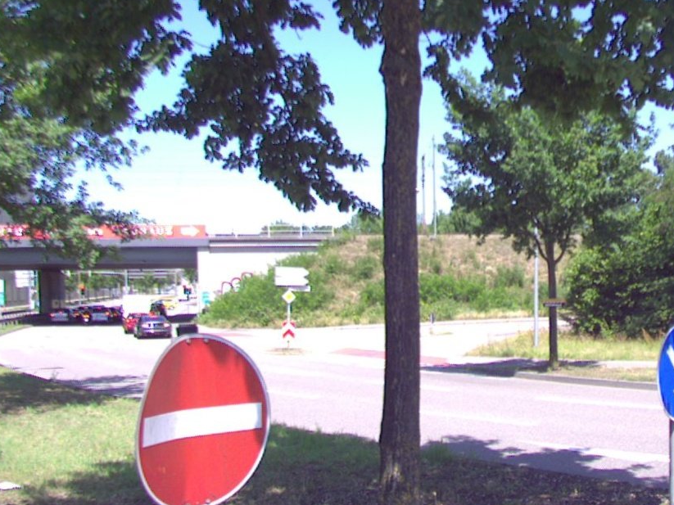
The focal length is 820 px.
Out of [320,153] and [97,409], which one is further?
[97,409]

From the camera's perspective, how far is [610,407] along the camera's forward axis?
1321 cm

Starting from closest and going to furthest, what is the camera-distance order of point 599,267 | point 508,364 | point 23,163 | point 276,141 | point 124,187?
point 276,141 < point 23,163 < point 124,187 < point 508,364 < point 599,267

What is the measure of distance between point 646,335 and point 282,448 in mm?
20311

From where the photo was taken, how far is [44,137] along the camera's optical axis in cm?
1183

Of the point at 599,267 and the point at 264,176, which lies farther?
the point at 599,267

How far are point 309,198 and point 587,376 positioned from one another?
1384 centimetres

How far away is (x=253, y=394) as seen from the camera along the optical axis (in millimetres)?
16730

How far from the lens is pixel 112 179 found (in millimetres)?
16251

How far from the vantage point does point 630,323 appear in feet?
101

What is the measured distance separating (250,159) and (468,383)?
44.3ft

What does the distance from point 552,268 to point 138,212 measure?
178 ft

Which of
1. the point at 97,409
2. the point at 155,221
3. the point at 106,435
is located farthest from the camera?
the point at 155,221

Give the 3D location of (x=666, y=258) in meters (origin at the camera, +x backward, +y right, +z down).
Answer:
(-30.42, 12.79, 0.13)

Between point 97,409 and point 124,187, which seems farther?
point 124,187

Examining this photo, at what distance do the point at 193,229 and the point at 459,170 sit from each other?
158 ft

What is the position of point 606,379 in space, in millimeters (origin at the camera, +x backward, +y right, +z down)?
(-18110, 6225, 2828)

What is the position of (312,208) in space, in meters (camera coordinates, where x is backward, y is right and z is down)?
(-7.10, -0.18, -0.36)

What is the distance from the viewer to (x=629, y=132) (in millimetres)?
6042

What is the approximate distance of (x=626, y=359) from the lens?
921 inches

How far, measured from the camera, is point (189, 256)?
2785 inches

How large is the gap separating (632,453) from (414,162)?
5290mm

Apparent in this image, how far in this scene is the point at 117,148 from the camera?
1623 cm
